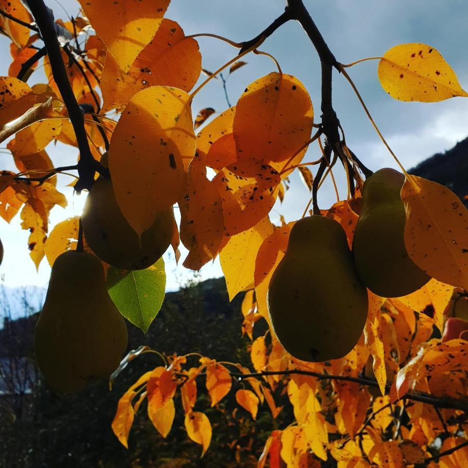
The distance from the camera to the point at (x=124, y=281) is 0.548 m.
The real-world distance between the point at (x=352, y=262) and the green leaf near (x=138, y=293) is approximately 0.181 m.
Subtracting the depth of the leaf with spots near (x=151, y=154) from that of the green leaf near (x=138, y=293) gives 0.167 m.
